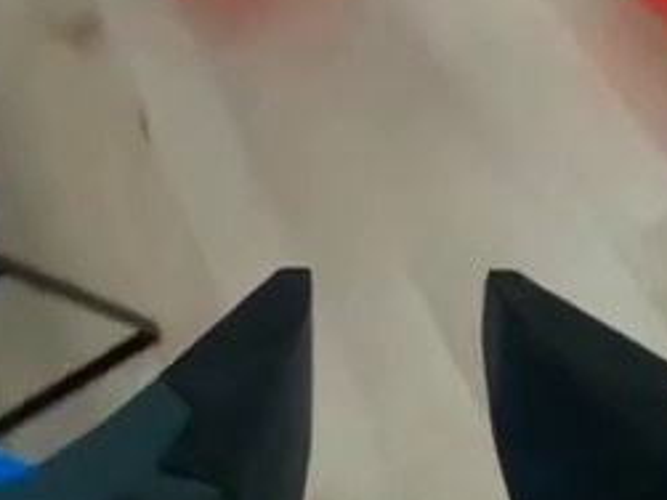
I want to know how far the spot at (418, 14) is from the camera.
Around 48.4 centimeters.
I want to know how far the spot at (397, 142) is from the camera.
Around 46.7 centimeters.
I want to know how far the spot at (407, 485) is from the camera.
Around 41.9 centimeters.
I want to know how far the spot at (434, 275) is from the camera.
Around 44.2 centimeters.
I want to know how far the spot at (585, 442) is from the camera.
Around 7.2 centimeters.
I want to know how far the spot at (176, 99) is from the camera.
Around 51.3 centimeters.
